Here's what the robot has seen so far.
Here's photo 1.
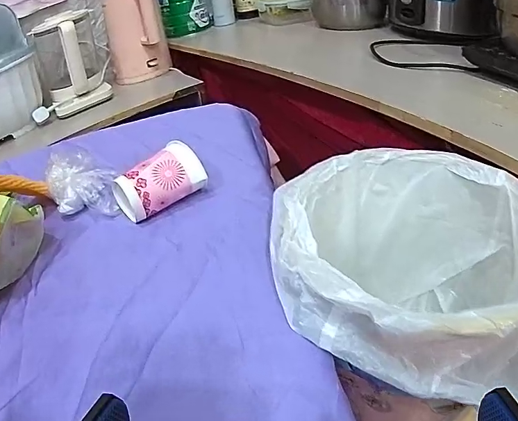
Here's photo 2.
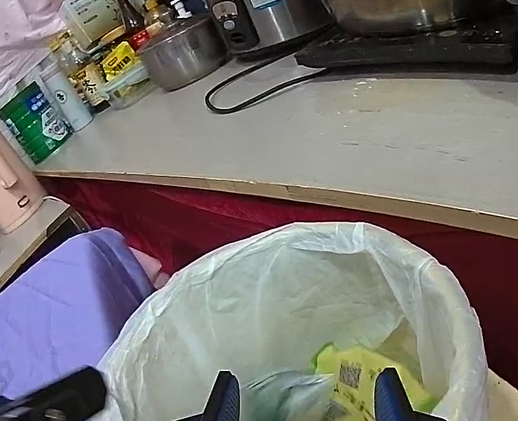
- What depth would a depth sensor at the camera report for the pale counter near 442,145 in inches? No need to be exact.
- ~13 inches.
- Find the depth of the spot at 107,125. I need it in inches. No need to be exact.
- ~35 inches.
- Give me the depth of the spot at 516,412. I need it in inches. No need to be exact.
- ~14 inches.
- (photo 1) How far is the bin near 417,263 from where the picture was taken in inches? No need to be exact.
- ~19 inches.
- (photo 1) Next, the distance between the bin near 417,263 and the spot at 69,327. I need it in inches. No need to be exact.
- ~15 inches.
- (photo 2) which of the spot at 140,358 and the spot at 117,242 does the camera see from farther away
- The spot at 117,242.
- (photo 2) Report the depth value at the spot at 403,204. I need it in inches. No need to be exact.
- ~11 inches.
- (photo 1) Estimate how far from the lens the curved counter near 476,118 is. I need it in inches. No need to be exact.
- ~19 inches.
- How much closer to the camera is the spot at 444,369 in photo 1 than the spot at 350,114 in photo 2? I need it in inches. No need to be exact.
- 6 inches.
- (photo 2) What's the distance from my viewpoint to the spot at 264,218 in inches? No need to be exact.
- ~19 inches.
